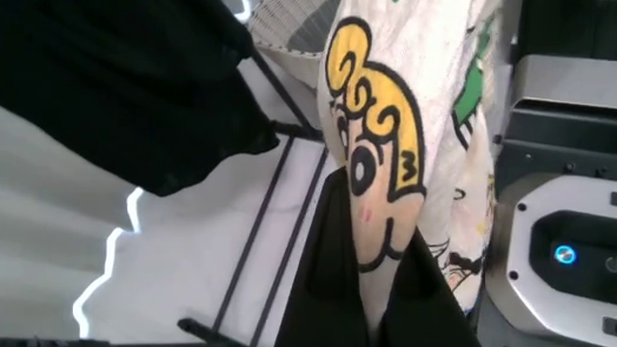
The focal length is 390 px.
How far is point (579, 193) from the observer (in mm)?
316

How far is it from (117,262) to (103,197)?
0.24 meters

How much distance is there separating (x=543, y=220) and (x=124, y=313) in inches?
52.31

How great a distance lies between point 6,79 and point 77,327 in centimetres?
101.8

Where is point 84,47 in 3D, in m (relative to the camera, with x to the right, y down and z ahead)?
(-0.326, -0.184, 0.572)

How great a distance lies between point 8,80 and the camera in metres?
0.59

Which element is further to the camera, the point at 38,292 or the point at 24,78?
the point at 38,292

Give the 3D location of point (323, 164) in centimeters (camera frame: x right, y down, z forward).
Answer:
(5.3, -2.9, 126.2)

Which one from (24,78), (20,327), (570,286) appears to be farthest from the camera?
(20,327)

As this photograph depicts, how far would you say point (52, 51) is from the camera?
571mm

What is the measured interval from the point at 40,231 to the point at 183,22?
93.5 cm

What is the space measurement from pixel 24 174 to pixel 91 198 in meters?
0.22

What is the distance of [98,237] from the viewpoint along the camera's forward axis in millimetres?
1328

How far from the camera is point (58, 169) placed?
45.80 inches

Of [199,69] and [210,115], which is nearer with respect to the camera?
[199,69]

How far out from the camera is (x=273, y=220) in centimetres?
124.1

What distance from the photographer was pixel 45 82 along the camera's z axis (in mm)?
609

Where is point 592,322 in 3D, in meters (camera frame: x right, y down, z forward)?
(0.222, 0.117, 0.279)

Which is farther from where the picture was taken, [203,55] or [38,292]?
[38,292]

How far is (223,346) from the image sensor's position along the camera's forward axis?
1065mm

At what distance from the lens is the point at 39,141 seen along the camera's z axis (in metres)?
1.10

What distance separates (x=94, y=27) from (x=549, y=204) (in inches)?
24.25

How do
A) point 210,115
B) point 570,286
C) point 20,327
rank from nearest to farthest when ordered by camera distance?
point 570,286
point 210,115
point 20,327
